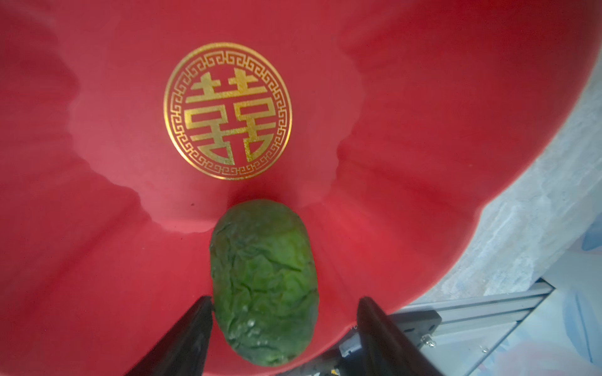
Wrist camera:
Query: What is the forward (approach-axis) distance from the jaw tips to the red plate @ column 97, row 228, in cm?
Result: 2.3
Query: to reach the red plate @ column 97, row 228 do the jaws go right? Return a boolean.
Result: False
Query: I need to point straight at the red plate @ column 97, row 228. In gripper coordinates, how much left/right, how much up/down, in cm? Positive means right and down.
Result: [-9.7, -2.4]
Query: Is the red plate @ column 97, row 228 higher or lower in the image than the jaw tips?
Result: Higher
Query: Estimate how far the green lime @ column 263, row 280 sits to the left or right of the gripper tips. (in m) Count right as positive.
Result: -0.011
